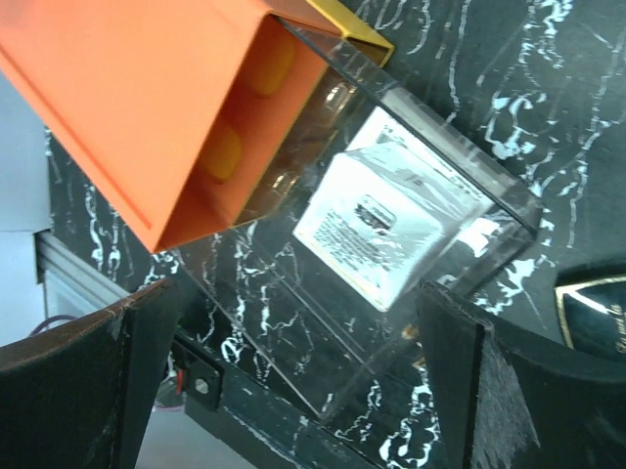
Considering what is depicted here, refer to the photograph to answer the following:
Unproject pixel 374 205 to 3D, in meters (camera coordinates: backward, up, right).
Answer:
(-0.177, 0.012, 0.026)

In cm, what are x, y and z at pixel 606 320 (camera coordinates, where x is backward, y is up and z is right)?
(-25.3, -5.3, 17.9)

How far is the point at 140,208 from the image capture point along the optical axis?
0.27 metres

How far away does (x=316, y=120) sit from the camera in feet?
0.96

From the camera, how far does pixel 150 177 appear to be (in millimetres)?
255

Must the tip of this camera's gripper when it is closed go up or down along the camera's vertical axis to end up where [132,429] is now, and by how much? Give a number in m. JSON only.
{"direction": "down", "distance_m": 0.033}

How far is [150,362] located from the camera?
125mm

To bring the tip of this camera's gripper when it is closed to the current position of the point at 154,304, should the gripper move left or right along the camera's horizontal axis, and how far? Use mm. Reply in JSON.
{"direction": "left", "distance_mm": 42}

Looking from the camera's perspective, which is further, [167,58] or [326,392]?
[326,392]

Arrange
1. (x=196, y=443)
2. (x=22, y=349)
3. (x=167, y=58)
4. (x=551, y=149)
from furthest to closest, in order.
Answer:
(x=196, y=443) → (x=551, y=149) → (x=167, y=58) → (x=22, y=349)

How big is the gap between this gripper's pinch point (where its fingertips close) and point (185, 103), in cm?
13.0

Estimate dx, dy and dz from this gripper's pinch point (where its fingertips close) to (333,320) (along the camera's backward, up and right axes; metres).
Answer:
(-0.244, -0.061, 0.025)

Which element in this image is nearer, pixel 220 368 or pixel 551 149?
pixel 551 149

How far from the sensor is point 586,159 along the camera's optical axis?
255 mm

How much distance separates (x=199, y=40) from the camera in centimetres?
20.8

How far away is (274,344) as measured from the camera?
44.3cm

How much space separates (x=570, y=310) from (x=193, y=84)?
26.0cm

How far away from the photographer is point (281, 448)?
48.0 cm

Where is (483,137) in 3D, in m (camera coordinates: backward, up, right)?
(-0.283, 0.065, 0.115)

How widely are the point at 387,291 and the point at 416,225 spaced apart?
0.03m

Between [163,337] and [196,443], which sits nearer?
[163,337]

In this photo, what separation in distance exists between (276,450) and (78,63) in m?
0.43

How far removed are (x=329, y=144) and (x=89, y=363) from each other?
0.875 feet

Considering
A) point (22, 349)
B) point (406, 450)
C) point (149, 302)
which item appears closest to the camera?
point (22, 349)

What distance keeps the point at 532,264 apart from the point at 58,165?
60.2cm

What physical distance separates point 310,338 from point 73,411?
338 mm

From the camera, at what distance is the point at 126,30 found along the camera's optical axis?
9.28 inches
